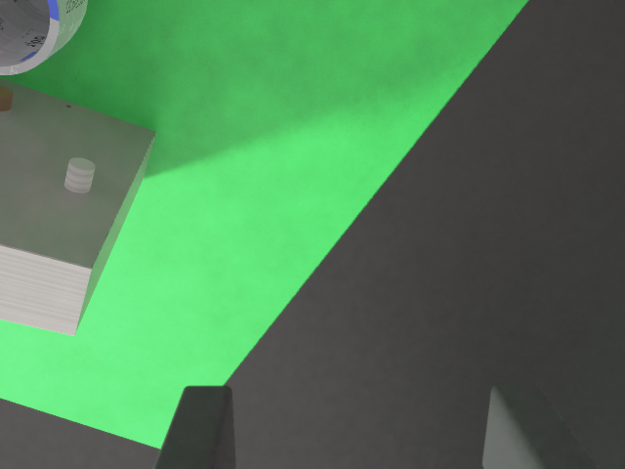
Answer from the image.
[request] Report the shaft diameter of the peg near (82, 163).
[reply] about 1.2 centimeters
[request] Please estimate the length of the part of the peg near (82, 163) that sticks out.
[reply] about 1.4 centimeters
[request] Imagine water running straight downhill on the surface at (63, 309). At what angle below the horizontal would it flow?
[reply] about 0°
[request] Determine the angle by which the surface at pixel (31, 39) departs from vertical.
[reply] about 8°
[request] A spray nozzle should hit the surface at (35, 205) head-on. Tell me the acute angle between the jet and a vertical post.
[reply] about 90°
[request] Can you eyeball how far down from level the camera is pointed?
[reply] about 59°
